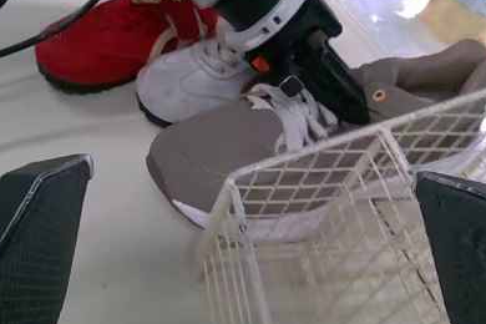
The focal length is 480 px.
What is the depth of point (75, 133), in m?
0.332
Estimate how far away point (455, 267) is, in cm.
8.5
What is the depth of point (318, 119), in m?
0.325
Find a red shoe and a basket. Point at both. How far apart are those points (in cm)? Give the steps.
Red shoe: at (151, 21), depth ≈ 37.9 cm
Basket: at (317, 268), depth ≈ 29.4 cm
Offset across the image ≈ 20.9 cm
Depth offset = 37.9 - 29.4 = 8.5 cm
Total distance = √(offset across the image² + depth offset²) = √(20.9² + 8.5²) = 22.6 cm
